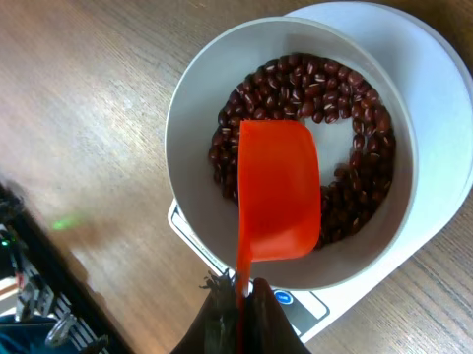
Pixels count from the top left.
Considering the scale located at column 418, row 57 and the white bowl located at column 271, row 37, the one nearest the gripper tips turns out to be the white bowl.
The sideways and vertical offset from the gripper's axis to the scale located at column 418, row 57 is 3.0 inches to the right and 2.4 inches up.
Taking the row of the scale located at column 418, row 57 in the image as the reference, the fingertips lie below it.
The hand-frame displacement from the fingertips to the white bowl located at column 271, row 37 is 0.4 inches to the right, 2.7 inches up and 3.2 inches forward.
